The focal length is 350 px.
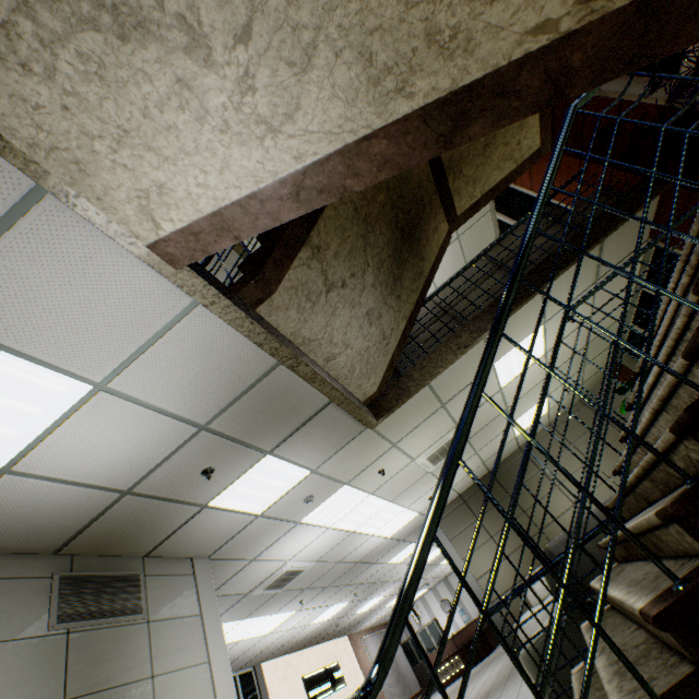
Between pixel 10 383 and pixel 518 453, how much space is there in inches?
391

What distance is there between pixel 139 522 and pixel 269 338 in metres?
2.66

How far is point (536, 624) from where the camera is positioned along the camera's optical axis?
690 centimetres

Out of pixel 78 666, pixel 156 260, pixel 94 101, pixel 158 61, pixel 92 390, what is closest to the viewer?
pixel 158 61

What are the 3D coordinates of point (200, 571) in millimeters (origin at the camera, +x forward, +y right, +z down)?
(4703, -2006, 2991)

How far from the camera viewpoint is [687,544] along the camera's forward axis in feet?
4.33

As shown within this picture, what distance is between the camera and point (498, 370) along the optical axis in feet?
18.7

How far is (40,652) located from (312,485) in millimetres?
3050

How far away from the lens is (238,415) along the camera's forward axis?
11.4ft

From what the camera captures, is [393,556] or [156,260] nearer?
[156,260]

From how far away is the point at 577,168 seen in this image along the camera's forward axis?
18.1 ft

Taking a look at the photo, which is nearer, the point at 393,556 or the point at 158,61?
the point at 158,61

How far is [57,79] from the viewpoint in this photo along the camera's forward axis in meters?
1.36

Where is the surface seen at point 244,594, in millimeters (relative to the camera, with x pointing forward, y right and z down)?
(6496, -1959, 4557)

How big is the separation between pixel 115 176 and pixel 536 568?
1000 cm

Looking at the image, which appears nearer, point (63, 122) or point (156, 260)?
point (63, 122)

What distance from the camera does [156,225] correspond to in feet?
6.38

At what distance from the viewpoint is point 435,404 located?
5.38 m

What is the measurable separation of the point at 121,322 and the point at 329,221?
2013mm

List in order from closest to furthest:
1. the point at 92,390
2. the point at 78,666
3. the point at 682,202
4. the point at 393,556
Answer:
the point at 92,390
the point at 78,666
the point at 682,202
the point at 393,556

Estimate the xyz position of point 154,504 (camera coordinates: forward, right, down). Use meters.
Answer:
(3.70, -2.06, 1.64)

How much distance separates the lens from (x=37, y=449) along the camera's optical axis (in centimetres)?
266

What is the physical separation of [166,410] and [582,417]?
9.65 meters
